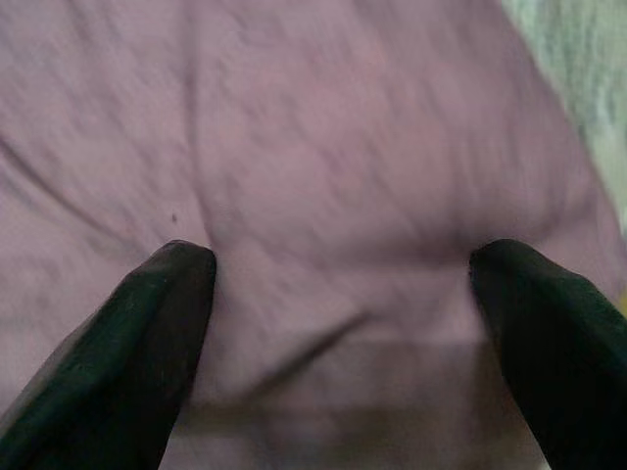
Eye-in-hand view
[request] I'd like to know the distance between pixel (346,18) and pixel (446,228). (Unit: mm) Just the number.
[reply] 59
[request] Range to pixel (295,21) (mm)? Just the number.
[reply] 104
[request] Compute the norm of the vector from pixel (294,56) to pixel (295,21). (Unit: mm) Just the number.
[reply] 11
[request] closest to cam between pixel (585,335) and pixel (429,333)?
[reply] pixel (585,335)
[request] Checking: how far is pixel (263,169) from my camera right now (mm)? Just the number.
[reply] 97
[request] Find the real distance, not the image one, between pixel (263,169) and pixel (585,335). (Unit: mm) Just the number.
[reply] 72
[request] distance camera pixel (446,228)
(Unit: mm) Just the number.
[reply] 97
